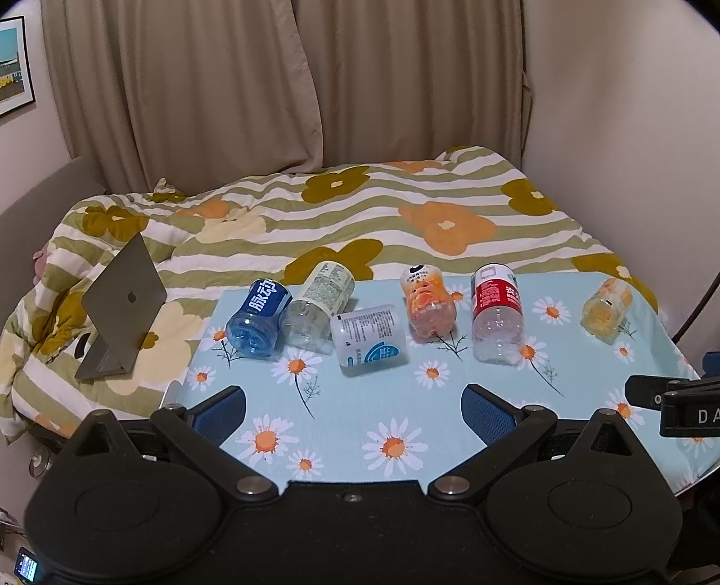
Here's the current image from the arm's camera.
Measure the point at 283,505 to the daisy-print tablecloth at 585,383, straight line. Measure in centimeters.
The distance is about 41 cm.

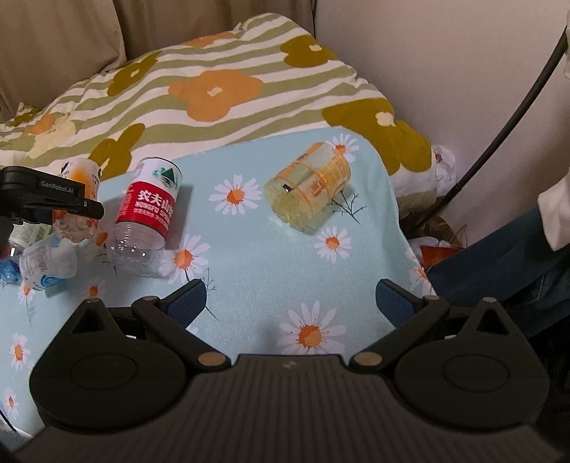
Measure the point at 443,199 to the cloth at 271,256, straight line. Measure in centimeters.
The distance is about 46 cm.

